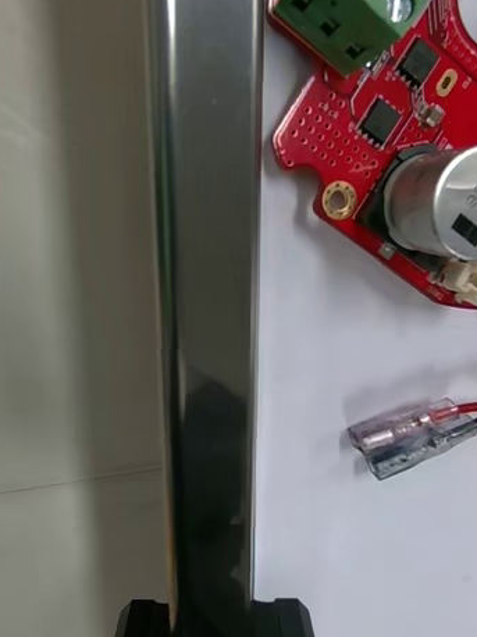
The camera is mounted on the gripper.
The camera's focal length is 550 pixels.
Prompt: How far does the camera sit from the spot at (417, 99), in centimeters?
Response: 11.4 cm, roughly.

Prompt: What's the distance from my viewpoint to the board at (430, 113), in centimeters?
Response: Roughly 11.6 cm.

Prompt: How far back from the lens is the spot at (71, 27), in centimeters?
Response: Looks like 9.1 cm.

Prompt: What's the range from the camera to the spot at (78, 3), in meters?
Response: It's 0.090 m away.

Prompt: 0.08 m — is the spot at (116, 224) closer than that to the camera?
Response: no

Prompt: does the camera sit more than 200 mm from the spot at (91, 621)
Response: no

